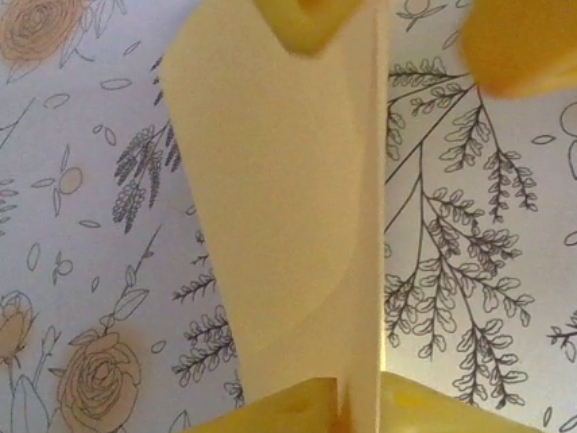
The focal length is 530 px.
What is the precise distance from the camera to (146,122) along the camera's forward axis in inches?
6.62

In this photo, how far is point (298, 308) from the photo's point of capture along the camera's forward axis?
4.87 inches

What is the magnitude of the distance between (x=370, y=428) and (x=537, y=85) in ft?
0.176

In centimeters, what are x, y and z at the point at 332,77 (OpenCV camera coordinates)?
(1.1, -3.6, 13.4)

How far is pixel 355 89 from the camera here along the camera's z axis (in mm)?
130

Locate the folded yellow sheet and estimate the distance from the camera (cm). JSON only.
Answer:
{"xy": [277, 181], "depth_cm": 13.7}

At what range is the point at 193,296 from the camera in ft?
0.466

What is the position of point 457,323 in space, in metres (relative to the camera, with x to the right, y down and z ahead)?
(0.037, 0.023, 0.112)

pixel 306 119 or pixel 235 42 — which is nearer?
pixel 306 119

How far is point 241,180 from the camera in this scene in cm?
14.3

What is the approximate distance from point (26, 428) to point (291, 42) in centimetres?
14.2

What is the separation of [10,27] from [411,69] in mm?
164

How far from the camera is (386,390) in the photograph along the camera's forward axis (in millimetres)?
82

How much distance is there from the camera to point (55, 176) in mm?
177

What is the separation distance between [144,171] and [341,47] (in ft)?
0.228

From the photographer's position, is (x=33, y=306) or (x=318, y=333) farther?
(x=33, y=306)

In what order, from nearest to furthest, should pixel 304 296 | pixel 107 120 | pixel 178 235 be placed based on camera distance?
pixel 304 296, pixel 178 235, pixel 107 120

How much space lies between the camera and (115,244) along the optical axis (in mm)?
158
